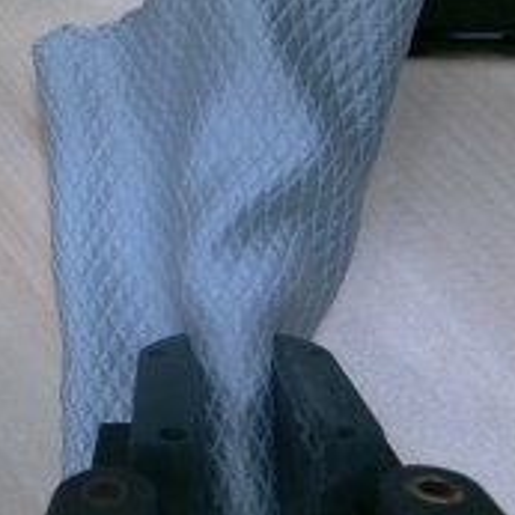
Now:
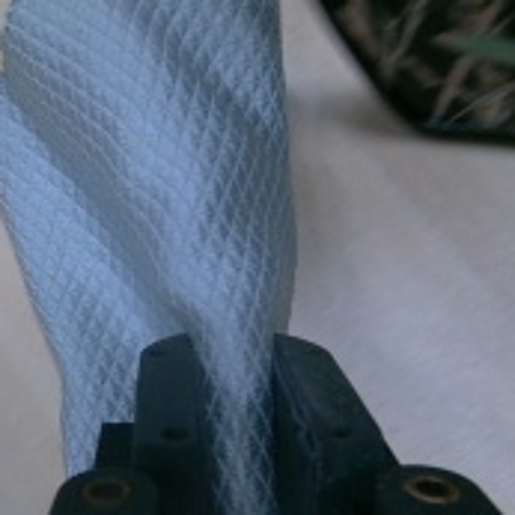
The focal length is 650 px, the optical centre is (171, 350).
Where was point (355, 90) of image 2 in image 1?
hidden
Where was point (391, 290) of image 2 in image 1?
hidden
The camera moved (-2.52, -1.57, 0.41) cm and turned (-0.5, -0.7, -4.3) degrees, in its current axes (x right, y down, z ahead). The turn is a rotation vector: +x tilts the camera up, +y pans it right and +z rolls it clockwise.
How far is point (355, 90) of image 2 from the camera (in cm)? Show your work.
Same point in image 1: hidden, so can't triangulate
Depth by eye ~ 13.0 cm
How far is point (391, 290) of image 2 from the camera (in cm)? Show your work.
Same point in image 1: hidden, so can't triangulate
Depth by eye ~ 12.2 cm
